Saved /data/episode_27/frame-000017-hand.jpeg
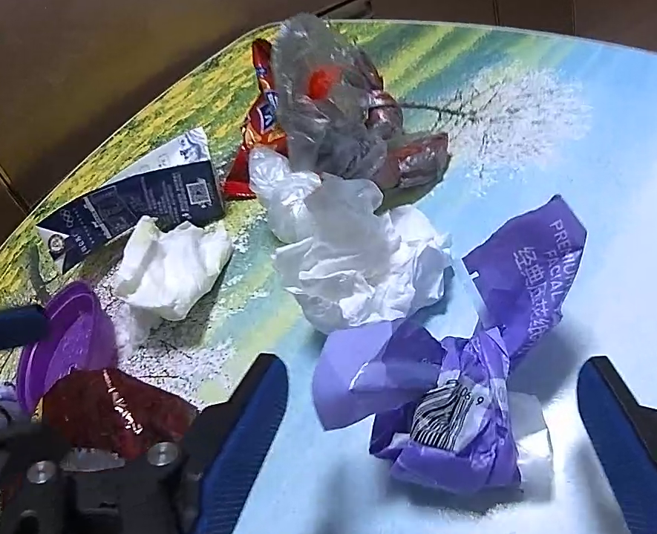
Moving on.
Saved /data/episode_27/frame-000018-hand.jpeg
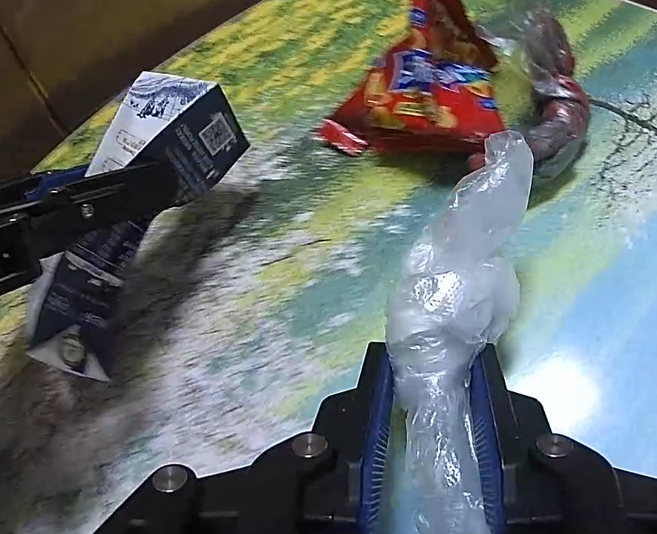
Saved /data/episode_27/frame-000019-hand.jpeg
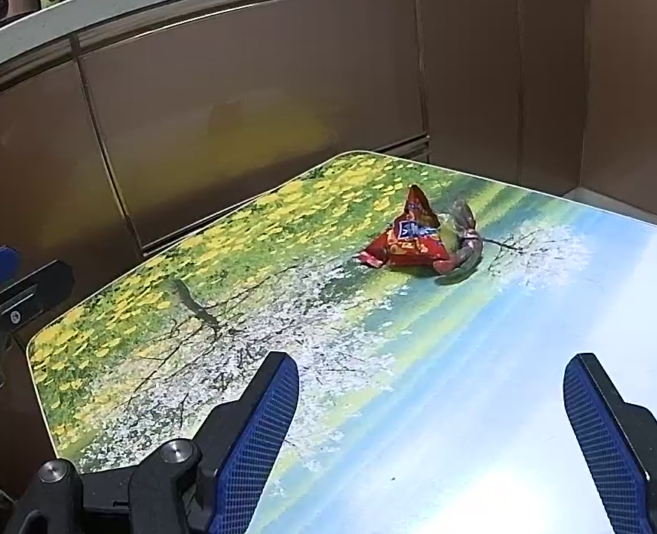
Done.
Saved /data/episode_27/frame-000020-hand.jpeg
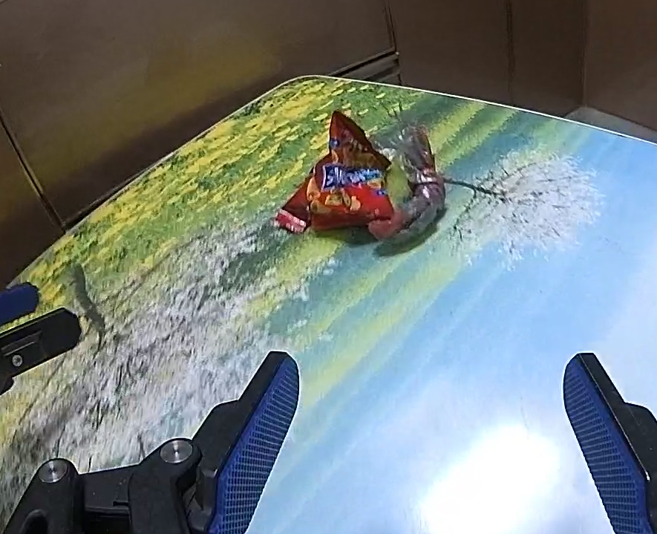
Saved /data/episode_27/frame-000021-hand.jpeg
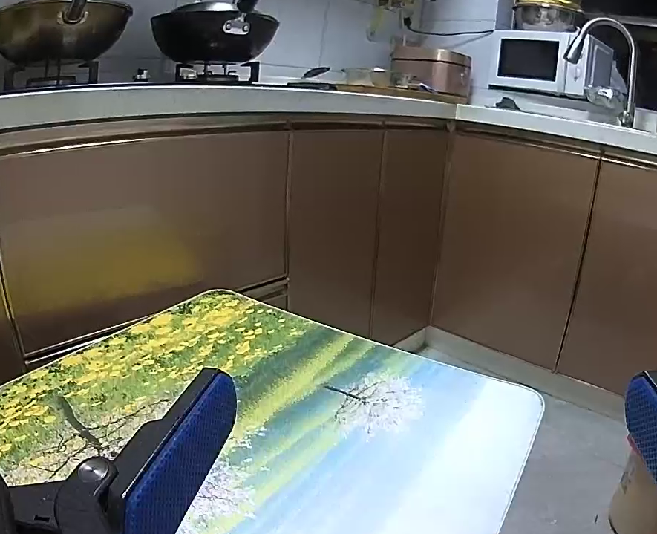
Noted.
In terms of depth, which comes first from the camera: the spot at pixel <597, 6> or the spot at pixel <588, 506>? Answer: The spot at pixel <588, 506>.
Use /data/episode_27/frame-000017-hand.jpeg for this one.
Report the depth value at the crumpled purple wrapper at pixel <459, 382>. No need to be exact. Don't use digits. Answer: Twelve centimetres.
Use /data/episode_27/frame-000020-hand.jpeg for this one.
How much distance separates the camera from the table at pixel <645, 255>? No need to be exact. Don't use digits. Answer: Twenty-three centimetres.
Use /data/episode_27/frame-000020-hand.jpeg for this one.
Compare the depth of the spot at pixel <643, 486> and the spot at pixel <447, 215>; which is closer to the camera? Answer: The spot at pixel <643, 486>.
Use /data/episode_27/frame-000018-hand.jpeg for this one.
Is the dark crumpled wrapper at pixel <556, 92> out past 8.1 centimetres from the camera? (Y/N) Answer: Y.
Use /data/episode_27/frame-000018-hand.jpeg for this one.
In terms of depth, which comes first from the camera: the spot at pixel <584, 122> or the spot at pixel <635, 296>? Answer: The spot at pixel <635, 296>.
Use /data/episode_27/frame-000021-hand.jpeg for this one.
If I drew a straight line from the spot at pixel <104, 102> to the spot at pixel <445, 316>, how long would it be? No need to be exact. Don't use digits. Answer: One hundred seventeen centimetres.
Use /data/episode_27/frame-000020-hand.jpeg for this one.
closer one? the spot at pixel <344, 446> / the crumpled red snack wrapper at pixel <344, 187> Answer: The spot at pixel <344, 446>.
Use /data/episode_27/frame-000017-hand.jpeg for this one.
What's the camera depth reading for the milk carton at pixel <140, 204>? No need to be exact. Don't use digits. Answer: Twenty-six centimetres.
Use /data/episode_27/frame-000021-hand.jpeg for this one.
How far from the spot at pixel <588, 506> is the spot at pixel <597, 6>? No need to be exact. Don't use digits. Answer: One hundred eighty-seven centimetres.
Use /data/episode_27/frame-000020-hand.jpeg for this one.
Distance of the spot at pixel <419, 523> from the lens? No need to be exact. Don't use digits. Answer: Seventeen centimetres.
